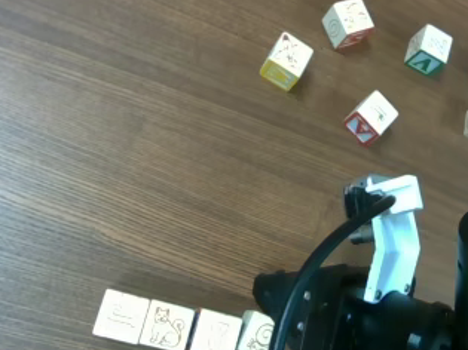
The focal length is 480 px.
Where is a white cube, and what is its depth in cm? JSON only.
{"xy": [349, 25], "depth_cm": 41.7}
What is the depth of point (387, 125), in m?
0.410
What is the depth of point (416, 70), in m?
0.470
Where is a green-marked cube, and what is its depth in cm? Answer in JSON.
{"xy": [428, 48], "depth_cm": 44.4}
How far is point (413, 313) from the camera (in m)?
0.271
